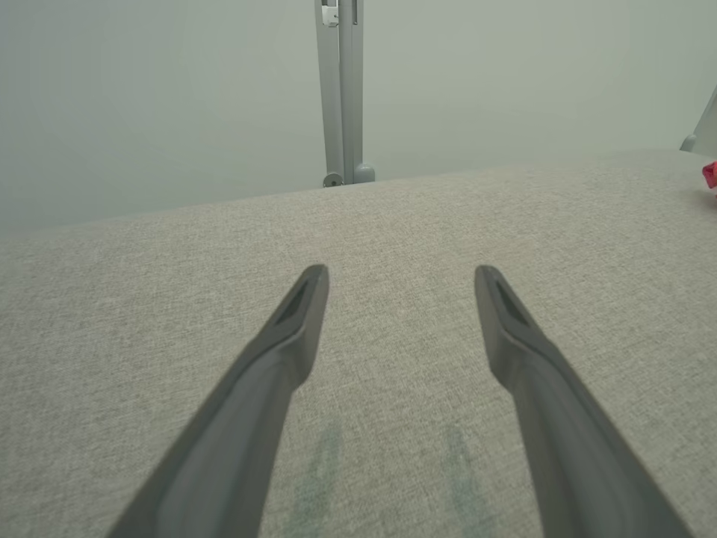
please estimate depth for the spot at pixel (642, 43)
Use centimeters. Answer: Roughly 70.3 centimeters.
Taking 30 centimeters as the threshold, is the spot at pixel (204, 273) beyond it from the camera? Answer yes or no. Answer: No.
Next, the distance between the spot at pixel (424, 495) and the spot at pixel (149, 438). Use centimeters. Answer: Roughly 10.5 centimeters.
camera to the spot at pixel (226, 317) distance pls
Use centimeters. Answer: Roughly 19.4 centimeters.
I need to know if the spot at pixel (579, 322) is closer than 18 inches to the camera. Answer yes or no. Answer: Yes.
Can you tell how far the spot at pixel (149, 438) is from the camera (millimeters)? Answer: Roughly 145 millimeters.
